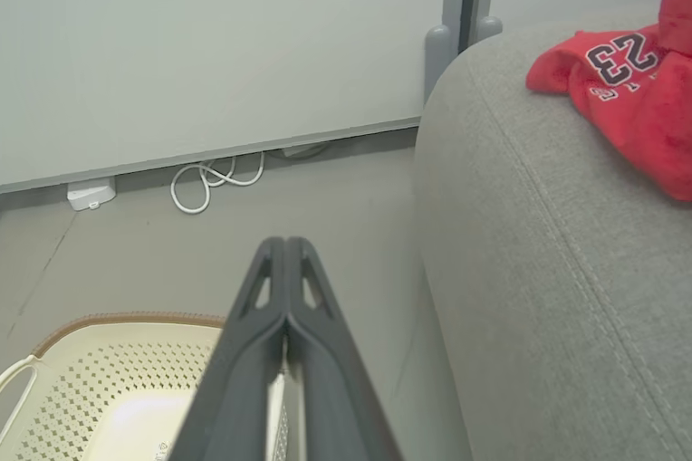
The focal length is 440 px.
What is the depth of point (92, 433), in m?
0.543
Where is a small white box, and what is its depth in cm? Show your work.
Pixel: (88, 193)
Edge pixels: (67, 198), (114, 190)
Apparent span = √((114 − 67)² + (198 − 190)²) = 48 px
True span ≈ 9.6 cm
Depth = focal length × true span / apparent span = 440 × 9.6 / 48 = 88.0 cm
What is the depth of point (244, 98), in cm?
77.2
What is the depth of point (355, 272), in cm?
67.8
